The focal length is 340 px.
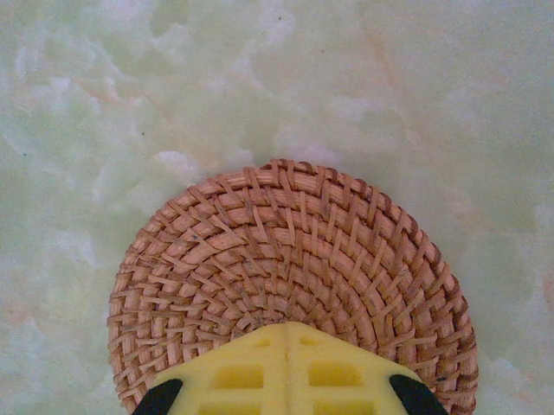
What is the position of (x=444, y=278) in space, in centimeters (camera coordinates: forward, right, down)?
(8.6, 4.2, 1.8)

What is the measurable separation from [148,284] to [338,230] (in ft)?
0.20

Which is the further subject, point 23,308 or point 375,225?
point 23,308

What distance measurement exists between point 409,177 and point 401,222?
0.043ft

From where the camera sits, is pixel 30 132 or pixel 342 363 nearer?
pixel 342 363

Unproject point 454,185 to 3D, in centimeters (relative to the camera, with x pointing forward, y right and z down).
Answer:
(8.9, 4.6, -0.6)

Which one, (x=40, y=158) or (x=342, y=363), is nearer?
(x=342, y=363)

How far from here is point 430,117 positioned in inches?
3.50

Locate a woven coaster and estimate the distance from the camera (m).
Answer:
(286, 251), 0.094 m

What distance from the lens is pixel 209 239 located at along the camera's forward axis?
3.80 inches

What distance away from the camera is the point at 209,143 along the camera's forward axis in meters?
0.10

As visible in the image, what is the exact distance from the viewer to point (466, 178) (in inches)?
3.47

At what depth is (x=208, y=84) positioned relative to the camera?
0.327ft

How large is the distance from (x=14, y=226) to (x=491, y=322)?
0.15 meters

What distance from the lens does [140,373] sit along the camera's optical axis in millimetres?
105

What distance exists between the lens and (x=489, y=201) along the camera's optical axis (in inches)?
3.44

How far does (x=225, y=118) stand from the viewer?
99mm
